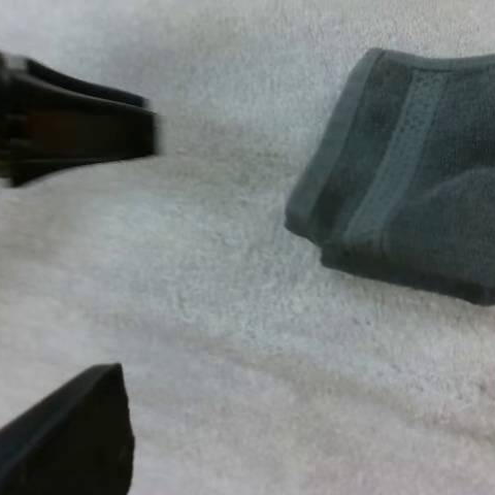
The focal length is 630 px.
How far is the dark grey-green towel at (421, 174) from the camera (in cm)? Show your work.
Real size ≈ 15.5 cm
Edges: (396, 283), (449, 60)
Apparent size = √((449 - 396)² + (283 - 60)²) = 229 px
Distance = focal length · real size / apparent size = 630 · 15.5 / 229 = 42.6 cm
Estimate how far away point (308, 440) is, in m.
0.41
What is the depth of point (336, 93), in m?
0.46
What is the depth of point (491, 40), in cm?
42.1
